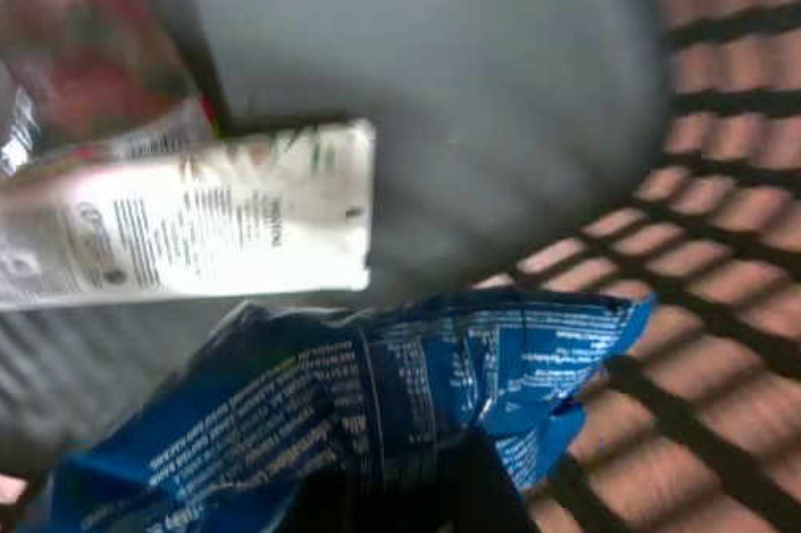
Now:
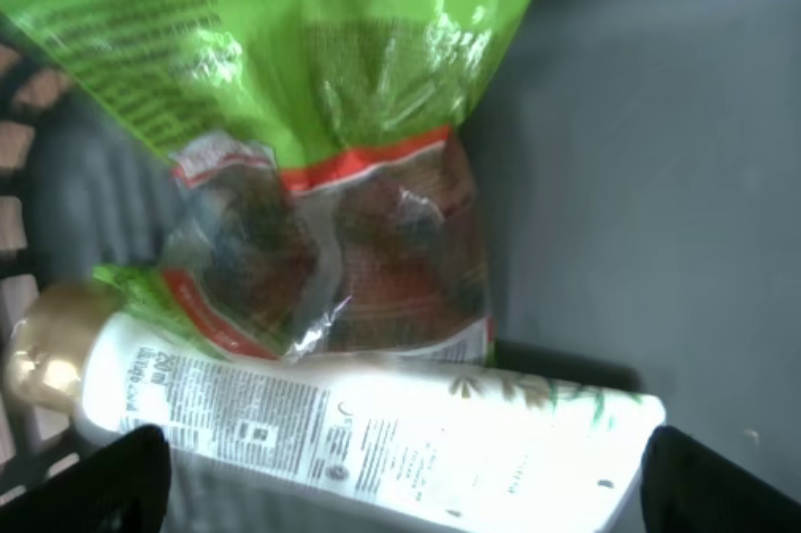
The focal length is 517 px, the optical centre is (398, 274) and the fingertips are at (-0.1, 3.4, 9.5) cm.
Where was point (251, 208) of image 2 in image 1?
out of view
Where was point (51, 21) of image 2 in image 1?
out of view
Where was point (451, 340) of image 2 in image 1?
[163, 122]
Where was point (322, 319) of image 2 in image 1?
[13, 132]
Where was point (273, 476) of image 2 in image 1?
[61, 301]
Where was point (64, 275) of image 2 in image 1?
out of view
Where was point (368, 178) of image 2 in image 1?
out of view
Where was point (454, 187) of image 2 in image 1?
out of view
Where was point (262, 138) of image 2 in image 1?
out of view
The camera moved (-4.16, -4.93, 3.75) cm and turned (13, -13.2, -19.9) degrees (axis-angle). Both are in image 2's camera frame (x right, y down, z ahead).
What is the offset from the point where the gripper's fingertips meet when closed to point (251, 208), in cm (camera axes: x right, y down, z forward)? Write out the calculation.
In image 1: out of view, so can't triangulate
Depth by eye ≈ 17.0 cm
Right of the camera = (x - centre x) * depth / focal length = (251 - 398) * 17.0 / 517 = -4.8 cm
Down from the camera = (y - centre y) * depth / focal length = (208 - 274) * 17.0 / 517 = -2.2 cm
Offset = (right, down, depth) - fingertips = (-4.8, -2.2, 17.0) - (-0.1, 3.4, 9.5) = (-4.7, -5.6, 7.5) cm
Is that point where the fingertips would close? no
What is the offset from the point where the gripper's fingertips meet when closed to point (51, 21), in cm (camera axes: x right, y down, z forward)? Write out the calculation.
In image 1: out of view, so can't triangulate
Depth by eye ≈ 13.1 cm
Right of the camera = (x - centre x) * depth / focal length = (51 - 398) * 13.1 / 517 = -8.8 cm
Down from the camera = (y - centre y) * depth / focal length = (21 - 274) * 13.1 / 517 = -6.4 cm
Offset = (right, down, depth) - fingertips = (-8.8, -6.4, 13.1) - (-0.1, 3.4, 9.5) = (-8.7, -9.8, 3.6) cm
Is that point where the fingertips would close? no
